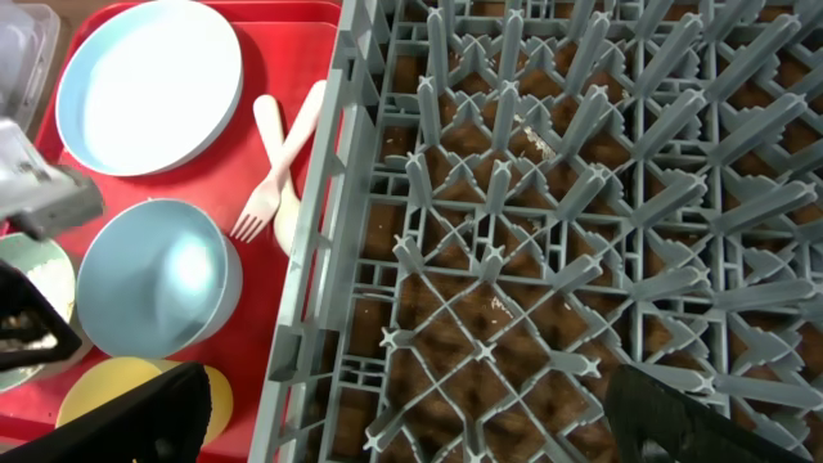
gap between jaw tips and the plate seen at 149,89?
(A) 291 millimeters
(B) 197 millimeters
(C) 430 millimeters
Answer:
C
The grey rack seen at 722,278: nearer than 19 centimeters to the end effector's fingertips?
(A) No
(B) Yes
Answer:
A
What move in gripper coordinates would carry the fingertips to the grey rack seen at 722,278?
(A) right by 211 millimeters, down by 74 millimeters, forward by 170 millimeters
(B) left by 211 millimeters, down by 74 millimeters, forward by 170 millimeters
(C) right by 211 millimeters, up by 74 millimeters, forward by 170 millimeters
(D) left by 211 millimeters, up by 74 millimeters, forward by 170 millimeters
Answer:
A
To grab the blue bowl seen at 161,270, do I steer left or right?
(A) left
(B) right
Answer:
A
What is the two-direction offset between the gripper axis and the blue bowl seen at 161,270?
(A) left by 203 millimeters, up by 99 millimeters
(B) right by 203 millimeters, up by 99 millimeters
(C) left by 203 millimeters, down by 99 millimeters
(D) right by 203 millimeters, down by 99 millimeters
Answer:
C
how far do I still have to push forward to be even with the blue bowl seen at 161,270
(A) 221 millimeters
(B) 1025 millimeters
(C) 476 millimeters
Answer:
A
